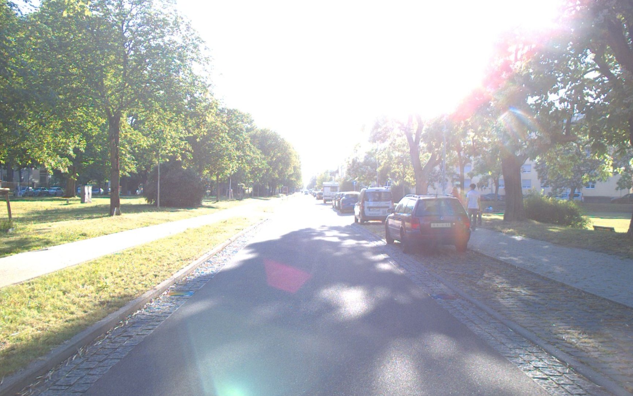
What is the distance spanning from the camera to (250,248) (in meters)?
16.8

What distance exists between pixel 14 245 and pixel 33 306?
7.42 metres

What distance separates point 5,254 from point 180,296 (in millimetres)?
5464

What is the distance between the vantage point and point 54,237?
1618 centimetres

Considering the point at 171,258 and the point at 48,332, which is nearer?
the point at 48,332

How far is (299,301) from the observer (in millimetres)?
8541

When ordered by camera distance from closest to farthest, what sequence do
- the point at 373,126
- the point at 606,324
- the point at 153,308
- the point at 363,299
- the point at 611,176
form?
the point at 606,324 → the point at 153,308 → the point at 363,299 → the point at 611,176 → the point at 373,126

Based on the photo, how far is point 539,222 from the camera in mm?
24580

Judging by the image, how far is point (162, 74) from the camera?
23085 millimetres

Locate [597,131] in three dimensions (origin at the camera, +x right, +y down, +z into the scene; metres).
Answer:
(8.27, -1.87, 17.34)

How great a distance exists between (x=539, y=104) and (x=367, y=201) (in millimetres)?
12347

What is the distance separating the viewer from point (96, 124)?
26.3 m

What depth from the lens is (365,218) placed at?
1134 inches

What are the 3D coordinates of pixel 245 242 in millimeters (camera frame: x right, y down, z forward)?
(-2247, 1329, 18724)

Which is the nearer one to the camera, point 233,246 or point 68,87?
point 233,246

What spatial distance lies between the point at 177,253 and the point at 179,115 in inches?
423

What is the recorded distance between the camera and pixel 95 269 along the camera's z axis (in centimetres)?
1085

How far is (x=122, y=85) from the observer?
24.4 m

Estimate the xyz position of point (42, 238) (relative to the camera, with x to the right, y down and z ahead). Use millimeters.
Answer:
(-7078, 994, 15432)

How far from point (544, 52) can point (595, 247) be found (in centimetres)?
586

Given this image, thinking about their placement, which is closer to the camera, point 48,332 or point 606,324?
point 48,332

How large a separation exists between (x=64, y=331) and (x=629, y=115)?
12136mm

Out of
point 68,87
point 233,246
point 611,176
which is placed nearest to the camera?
point 233,246
